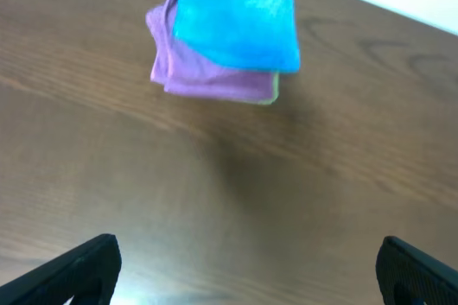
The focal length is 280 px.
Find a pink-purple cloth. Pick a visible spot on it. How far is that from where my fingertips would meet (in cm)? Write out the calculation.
Where the fingertips would meet: at (242, 249), depth ≈ 9.5 cm
Pink-purple cloth: at (193, 77), depth ≈ 33.6 cm
Ahead = object depth − fingertip depth = 33.6 − 9.5 = 24.1 cm
Right of the fingertips ≈ -6.2 cm
Down from the fingertips ≈ -12.1 cm
Total distance = √(ahead² + right² + down²) = √(24.1² + (-6.2)² + (-12.1)²) = 27.7 cm
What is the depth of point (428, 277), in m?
0.069
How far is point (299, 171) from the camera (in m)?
0.400
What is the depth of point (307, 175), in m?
0.401
